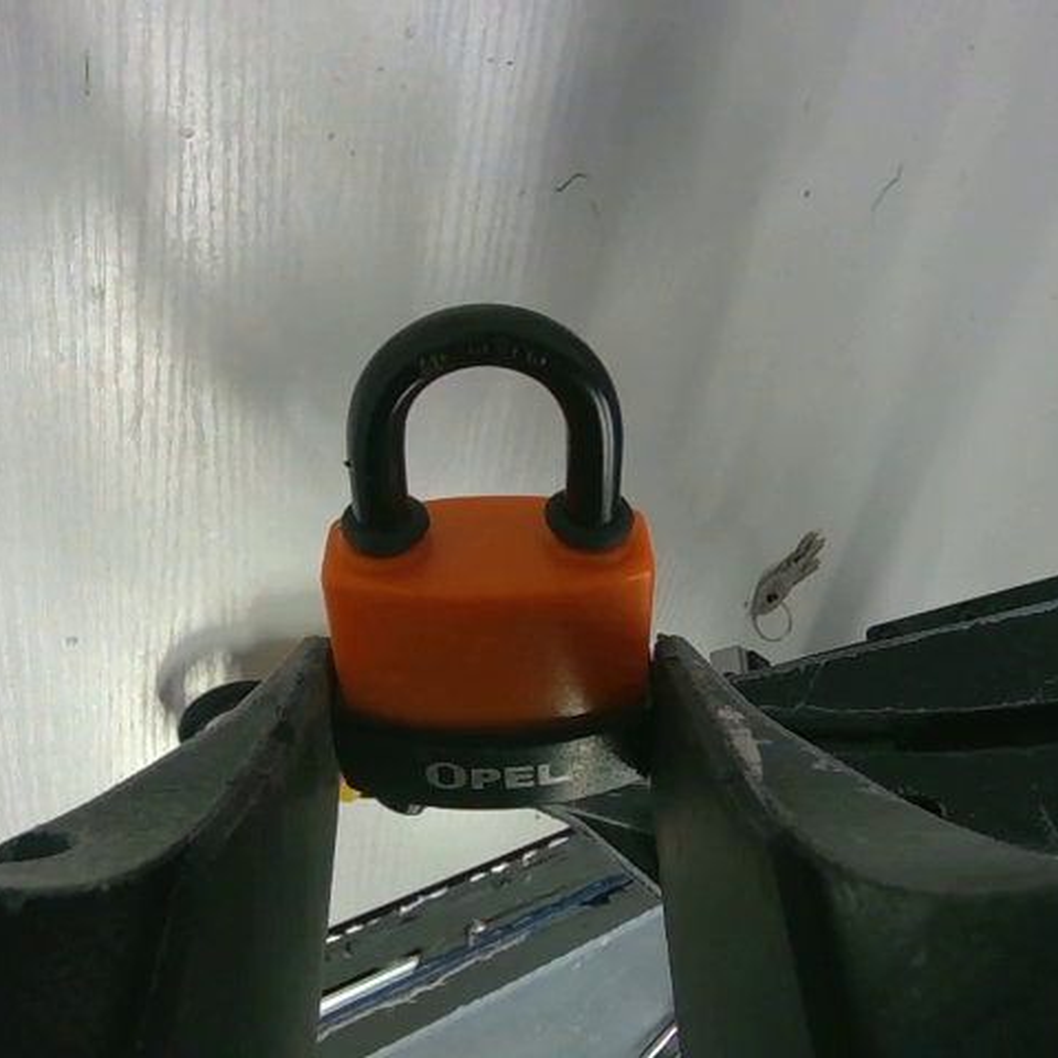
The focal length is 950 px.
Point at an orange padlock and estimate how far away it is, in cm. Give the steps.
Location: (488, 589)
Edges: (325, 555), (653, 555)
Span in the image = 653 − 325 = 328 px
True span ≈ 4.1 cm
Depth = focal length × true span / span in the image = 950 × 4.1 / 328 = 11.9 cm
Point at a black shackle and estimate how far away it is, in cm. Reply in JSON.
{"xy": [474, 336], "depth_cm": 10.0}
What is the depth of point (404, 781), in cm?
12.8
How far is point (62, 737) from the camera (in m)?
0.266
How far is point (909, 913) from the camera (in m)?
0.049
